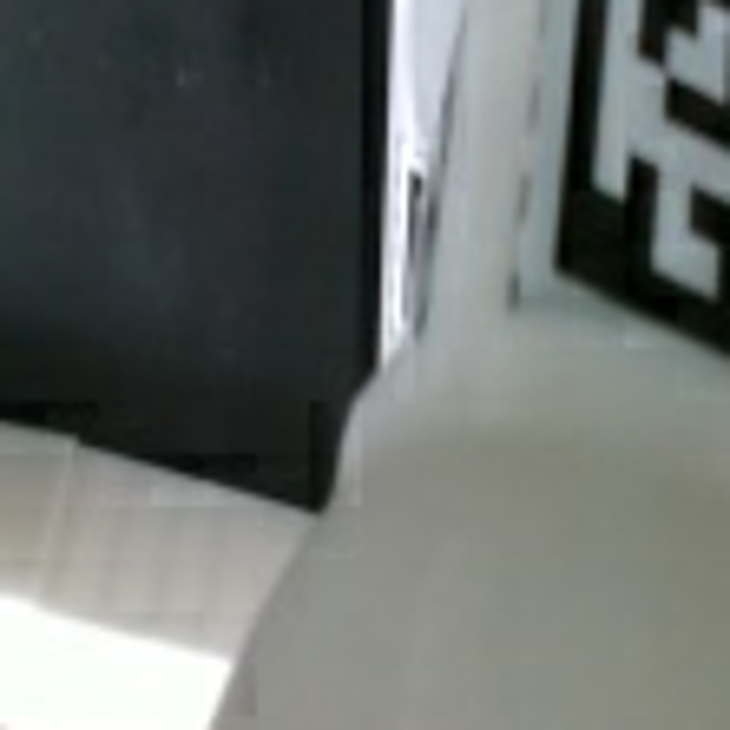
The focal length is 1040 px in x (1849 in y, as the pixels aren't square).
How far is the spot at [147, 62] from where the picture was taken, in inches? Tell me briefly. The depth of the spot at [147, 62] is 8.1 in.
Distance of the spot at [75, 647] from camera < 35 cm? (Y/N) Y.
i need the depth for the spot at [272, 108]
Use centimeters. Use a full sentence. The range from the camera to the spot at [272, 108] is 20.8 cm.
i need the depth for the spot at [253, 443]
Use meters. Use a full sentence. The range from the camera to the spot at [253, 443] is 0.235 m.
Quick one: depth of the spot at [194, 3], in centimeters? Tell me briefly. The spot at [194, 3] is at a depth of 20.2 cm.
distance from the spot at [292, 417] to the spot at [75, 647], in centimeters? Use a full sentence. The distance separating the spot at [292, 417] and the spot at [75, 647] is roughly 5.1 cm.
